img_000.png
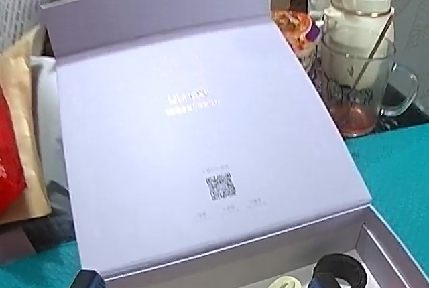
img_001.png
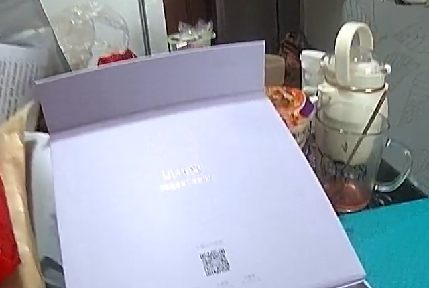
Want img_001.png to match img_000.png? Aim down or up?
Down.
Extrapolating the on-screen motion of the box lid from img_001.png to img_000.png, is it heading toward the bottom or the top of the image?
The top.
